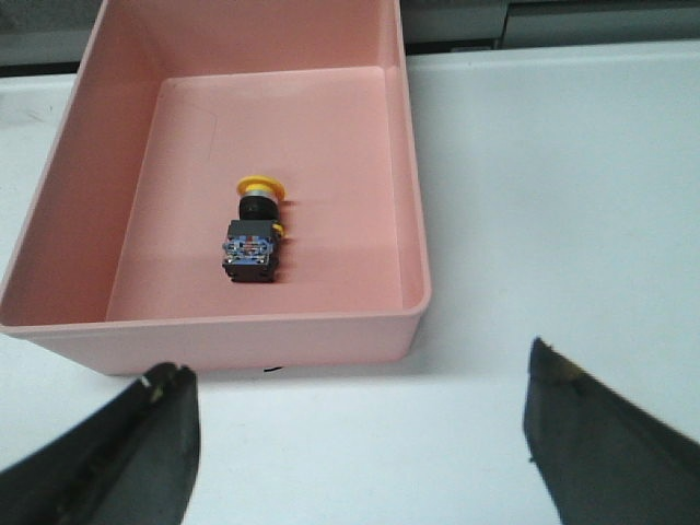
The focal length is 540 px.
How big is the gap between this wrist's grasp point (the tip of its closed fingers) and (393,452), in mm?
243

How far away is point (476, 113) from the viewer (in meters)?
0.48

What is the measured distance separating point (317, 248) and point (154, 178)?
0.16 metres

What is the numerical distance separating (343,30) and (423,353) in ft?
0.98

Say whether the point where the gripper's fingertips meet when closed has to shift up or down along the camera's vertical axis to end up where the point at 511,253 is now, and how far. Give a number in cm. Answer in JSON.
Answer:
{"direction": "up", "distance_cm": 2.9}

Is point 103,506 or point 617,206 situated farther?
point 617,206

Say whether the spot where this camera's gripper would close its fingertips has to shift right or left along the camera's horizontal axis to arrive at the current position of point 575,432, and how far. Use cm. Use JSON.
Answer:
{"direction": "right", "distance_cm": 3.6}

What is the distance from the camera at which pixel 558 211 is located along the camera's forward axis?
426 millimetres

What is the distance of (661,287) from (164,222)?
1.242 feet

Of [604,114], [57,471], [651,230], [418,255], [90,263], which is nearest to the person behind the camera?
[57,471]

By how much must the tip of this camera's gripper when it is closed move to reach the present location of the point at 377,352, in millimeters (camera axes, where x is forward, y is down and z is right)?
(224, 33, 17)

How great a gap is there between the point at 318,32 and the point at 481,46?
0.16 m

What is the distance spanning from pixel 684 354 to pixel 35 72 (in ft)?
2.06

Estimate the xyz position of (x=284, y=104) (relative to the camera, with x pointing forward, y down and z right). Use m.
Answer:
(0.502, -0.135, -0.057)

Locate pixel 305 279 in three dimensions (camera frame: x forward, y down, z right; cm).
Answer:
(40.4, 2.2, -3.1)

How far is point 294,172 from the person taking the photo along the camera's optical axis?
460 mm

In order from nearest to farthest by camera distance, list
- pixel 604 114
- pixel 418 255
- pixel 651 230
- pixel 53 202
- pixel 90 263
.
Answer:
pixel 418 255, pixel 53 202, pixel 90 263, pixel 651 230, pixel 604 114

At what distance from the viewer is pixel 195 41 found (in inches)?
19.37

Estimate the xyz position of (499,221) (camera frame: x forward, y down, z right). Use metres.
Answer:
(0.424, -0.022, 0.120)

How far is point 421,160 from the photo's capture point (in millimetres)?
460

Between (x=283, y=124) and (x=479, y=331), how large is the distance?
25.4 cm

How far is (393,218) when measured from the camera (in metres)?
0.43

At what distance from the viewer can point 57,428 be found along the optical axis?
36.1cm

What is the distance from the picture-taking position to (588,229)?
416 millimetres

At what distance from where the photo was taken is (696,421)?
338mm

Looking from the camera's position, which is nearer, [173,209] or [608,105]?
[173,209]

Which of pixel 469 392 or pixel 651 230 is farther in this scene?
pixel 651 230
